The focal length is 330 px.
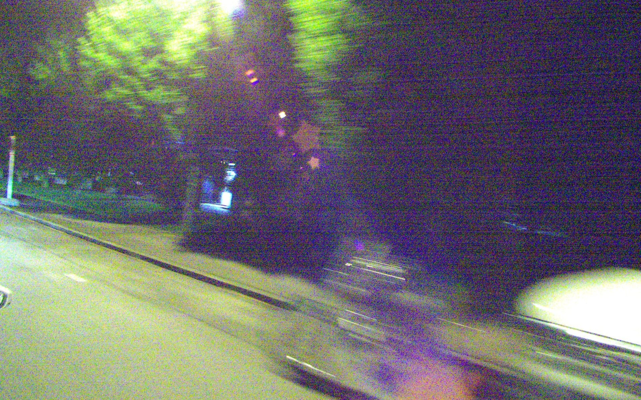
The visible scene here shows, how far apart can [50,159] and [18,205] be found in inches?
217

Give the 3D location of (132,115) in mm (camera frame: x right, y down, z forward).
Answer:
(-6034, -2858, 10471)

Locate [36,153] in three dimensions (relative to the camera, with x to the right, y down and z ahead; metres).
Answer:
(-14.10, -2.65, 16.27)

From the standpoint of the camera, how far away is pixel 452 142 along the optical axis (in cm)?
729

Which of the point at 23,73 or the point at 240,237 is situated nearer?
the point at 240,237

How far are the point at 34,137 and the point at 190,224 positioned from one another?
1125 centimetres

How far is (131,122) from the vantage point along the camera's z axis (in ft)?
35.4

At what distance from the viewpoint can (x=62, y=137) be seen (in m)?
13.9

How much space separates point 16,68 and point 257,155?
48.3 feet

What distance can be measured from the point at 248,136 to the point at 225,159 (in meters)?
0.93

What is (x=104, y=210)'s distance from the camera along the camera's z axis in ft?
44.7

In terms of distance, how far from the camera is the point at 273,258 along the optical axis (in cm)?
831

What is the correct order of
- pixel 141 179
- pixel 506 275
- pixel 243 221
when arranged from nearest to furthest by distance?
pixel 506 275, pixel 141 179, pixel 243 221

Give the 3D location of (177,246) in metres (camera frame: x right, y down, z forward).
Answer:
(-3.65, 0.91, 8.35)

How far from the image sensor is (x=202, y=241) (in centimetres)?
946

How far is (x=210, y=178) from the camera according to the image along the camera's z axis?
10.4 metres

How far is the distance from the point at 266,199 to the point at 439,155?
18.2ft

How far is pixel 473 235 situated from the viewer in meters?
19.4

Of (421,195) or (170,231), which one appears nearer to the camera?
(421,195)

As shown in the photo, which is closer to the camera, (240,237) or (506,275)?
(506,275)

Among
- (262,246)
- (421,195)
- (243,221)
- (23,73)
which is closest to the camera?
(421,195)

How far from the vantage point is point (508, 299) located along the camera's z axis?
20.7ft

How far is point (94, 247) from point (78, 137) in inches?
354
